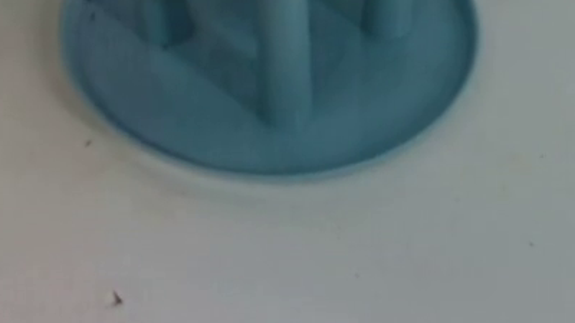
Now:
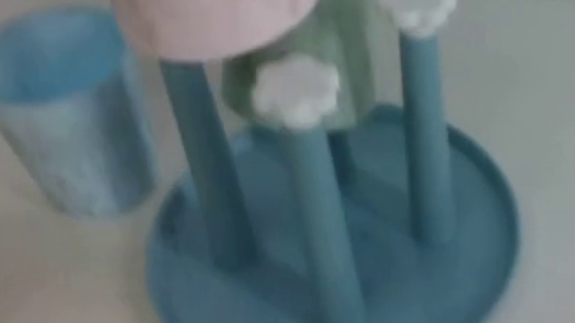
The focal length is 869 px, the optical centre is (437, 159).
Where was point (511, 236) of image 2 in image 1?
[467, 44]
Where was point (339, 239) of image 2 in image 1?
[289, 11]
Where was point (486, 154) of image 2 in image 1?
out of view
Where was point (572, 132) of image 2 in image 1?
out of view
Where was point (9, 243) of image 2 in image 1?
out of view
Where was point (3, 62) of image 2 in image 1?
out of view
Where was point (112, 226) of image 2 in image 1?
out of view
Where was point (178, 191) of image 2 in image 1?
out of view
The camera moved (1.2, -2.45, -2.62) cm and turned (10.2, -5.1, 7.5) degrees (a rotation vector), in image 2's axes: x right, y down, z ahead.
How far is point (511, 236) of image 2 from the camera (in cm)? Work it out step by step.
In image 1: (467, 44)
Lens distortion: small
With the camera's turn undone = (467, 44) rotated by (-10.2, 5.1, -7.5) degrees = (539, 191)
Parallax in y = 191 - 236 = -45 px
Pixels from centre = 191 - 159 = 32 px
Depth = (focal length * move down - pixels from centre * move ahead) / parallax = (869 * (-2.45) - 32 * (-2.62)) / (-45) = (-2129.05 - (-83.84)) / (-45) = -2045.21 / (-45) = 45.4 cm
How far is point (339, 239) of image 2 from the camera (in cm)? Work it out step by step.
In image 1: (289, 11)
Lens distortion: small
With the camera's turn undone = (289, 11) rotated by (-10.2, 5.1, -7.5) degrees = (361, 183)
Parallax in y = 183 - 239 = -56 px
Pixels from centre = 183 - 159 = 24 px
Depth = (focal length * move down - pixels from centre * move ahead) / parallax = (869 * (-2.45) - 24 * (-2.62)) / (-56) = (-2129.05 - (-62.88)) / (-56) = -2066.17 / (-56) = 36.9 cm
